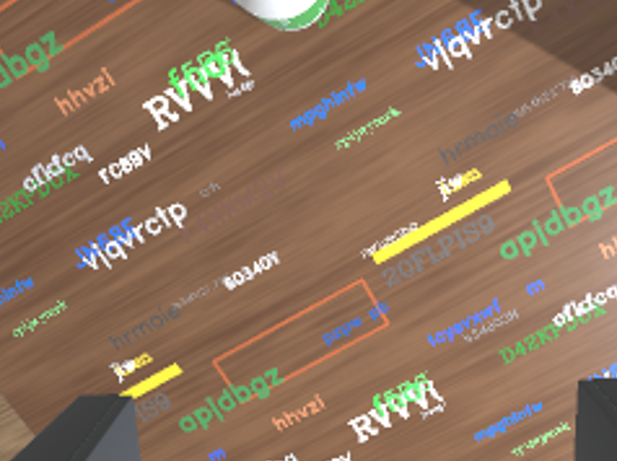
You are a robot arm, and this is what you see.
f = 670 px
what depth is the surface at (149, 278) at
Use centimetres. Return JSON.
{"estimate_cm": 54.5}
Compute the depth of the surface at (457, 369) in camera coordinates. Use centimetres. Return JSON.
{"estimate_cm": 55.0}
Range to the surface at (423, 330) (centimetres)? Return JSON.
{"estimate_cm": 54.4}
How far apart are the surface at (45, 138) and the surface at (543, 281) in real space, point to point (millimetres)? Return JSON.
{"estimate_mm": 400}
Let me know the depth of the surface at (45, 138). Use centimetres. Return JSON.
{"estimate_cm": 52.4}
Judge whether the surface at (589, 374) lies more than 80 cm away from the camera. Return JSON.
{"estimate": false}
